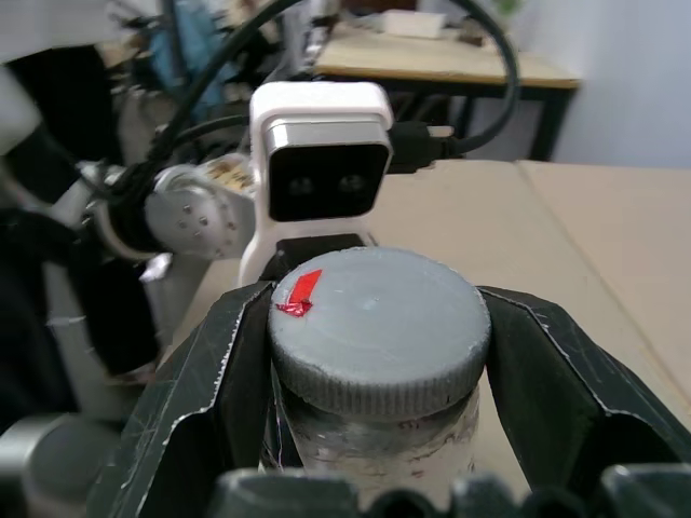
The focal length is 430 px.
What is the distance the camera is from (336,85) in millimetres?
144

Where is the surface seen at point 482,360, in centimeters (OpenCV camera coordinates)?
(2.8, 2.0, 8.3)

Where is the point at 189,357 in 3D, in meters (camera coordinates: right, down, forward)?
(-0.024, 0.016, 0.068)

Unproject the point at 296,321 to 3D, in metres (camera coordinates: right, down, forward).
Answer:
(-0.009, 0.013, 0.085)

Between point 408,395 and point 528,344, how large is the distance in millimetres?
24

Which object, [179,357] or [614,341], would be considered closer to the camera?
[179,357]

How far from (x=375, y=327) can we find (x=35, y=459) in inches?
11.97

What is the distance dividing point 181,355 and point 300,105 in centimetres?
9.6

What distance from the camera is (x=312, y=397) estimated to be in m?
0.079

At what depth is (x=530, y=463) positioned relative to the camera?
0.248 feet

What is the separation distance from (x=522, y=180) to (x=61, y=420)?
608mm

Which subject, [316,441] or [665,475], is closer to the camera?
[665,475]

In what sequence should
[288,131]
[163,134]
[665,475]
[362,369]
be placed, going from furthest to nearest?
[163,134] → [288,131] → [362,369] → [665,475]

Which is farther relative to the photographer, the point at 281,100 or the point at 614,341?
the point at 614,341

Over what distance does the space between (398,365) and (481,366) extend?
0.060 feet

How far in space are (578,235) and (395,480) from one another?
49.2 centimetres

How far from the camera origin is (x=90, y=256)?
0.311m

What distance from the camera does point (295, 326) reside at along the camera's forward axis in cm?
8.4

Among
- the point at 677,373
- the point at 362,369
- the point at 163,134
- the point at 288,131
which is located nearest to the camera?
the point at 362,369

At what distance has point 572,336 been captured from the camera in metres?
0.070

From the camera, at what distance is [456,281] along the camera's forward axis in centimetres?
9.9

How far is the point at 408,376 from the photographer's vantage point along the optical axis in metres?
0.075

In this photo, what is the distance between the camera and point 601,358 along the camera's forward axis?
65mm
